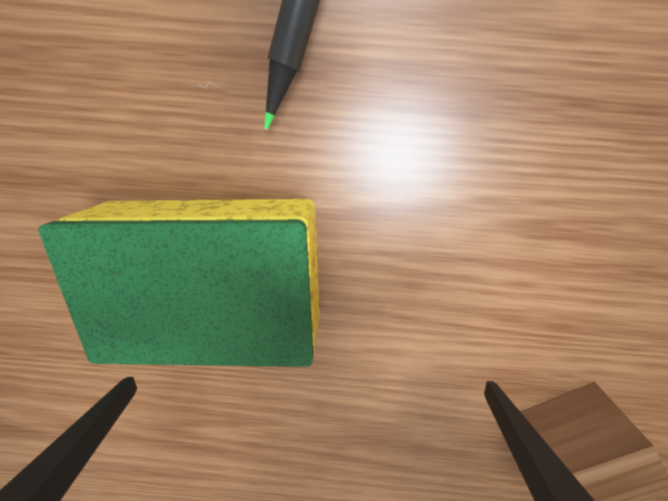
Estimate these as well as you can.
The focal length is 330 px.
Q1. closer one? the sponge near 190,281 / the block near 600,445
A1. sponge

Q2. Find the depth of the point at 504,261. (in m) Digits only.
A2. 0.138

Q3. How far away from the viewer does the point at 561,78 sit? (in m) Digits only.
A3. 0.111

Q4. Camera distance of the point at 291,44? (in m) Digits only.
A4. 0.102

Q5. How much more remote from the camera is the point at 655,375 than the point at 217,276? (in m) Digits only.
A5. 0.049

